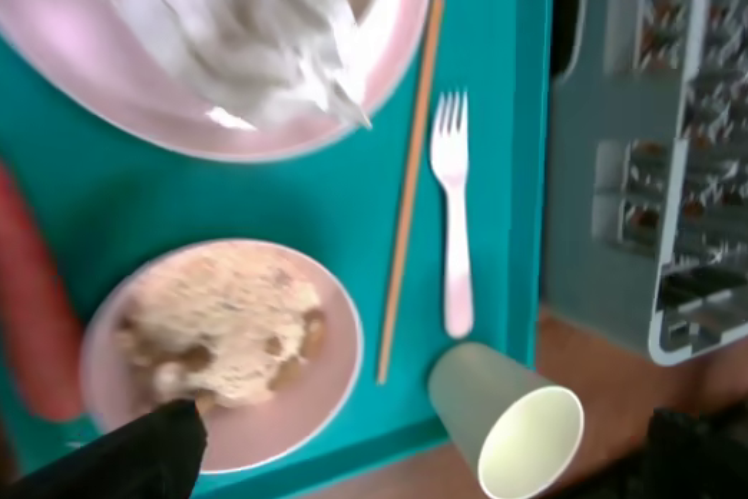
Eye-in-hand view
How far forward along the gripper's pointing direction does the fork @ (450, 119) sit relative to the gripper's fingertips, in m? Just the number. 0.211
For alignment with the fork, how should the TCP move across and up or down in its own frame, in m? right 0.015 and up 0.026
Is the carrot to your left, gripper-wise? Yes.
How far off is the carrot from whoever took this picture, in m? Just the number. 0.197
